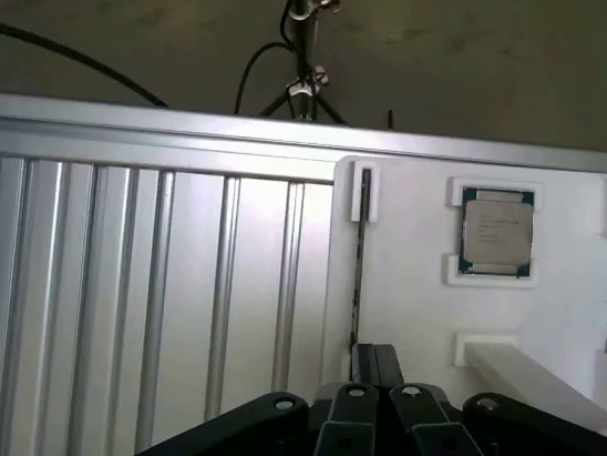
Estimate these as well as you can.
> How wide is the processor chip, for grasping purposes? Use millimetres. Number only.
43
